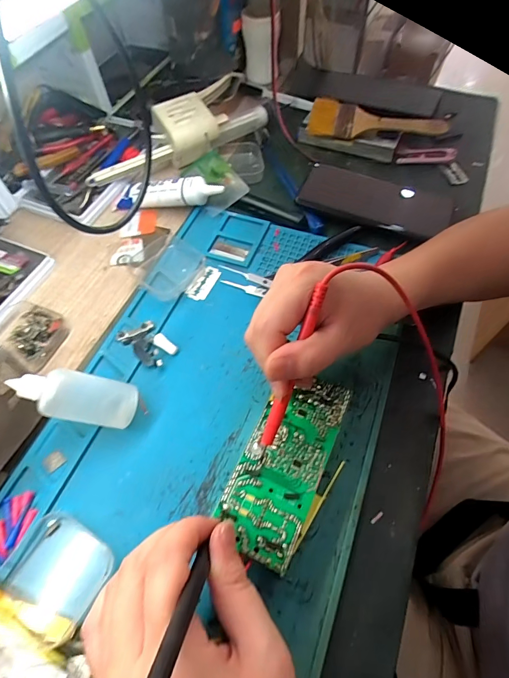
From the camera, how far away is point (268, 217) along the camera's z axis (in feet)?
1.381

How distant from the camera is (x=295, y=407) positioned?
28.7 centimetres

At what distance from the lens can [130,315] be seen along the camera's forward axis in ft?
1.187

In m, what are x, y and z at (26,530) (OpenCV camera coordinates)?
(-0.161, 0.135, 0.268)

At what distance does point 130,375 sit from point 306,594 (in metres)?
0.212

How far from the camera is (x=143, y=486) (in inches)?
11.13

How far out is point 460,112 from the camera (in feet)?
1.635

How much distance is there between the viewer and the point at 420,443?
0.959 ft

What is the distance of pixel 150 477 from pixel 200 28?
573mm

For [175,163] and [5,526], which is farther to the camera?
[175,163]

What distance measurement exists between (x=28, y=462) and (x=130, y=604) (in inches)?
6.64

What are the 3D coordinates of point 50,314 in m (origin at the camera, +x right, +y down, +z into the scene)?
(-0.194, -0.023, 0.361)

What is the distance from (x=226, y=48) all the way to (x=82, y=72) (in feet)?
0.676

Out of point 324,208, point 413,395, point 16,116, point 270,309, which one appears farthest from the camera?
point 324,208

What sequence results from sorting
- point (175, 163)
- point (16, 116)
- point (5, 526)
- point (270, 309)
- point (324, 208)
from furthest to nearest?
point (175, 163), point (324, 208), point (5, 526), point (270, 309), point (16, 116)

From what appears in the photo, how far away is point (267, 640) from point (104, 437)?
19.0cm

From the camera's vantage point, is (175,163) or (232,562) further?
(175,163)

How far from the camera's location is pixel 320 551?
0.258m

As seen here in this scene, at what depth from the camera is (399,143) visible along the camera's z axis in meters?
0.445

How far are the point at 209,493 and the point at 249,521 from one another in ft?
0.144

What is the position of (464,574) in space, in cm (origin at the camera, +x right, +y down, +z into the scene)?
(23.3, 26.2, 42.2)

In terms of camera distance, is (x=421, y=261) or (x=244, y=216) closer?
(x=421, y=261)

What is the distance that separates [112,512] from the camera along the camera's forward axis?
27.3 centimetres
